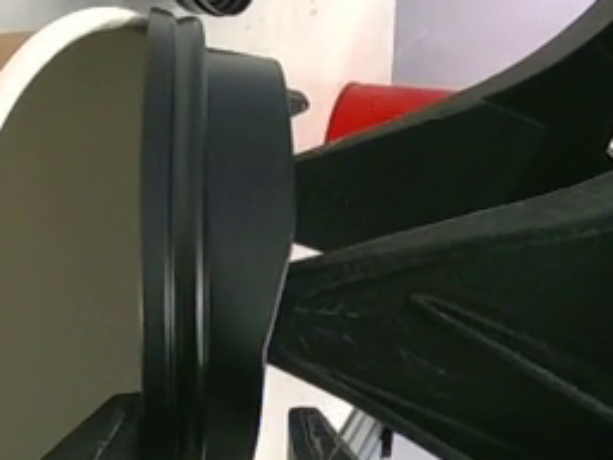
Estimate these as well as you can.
the spot at pixel <161, 375> distance to camera: 12.8 centimetres
more remote of the spot at pixel <194, 363> and the spot at pixel <497, 363>: the spot at pixel <497, 363>
Euclidean the spot at pixel <373, 327>–the spot at pixel <192, 358>: 5.1 centimetres
depth order the spot at pixel <518, 1> vs the spot at pixel <192, 358> - farther: the spot at pixel <518, 1>
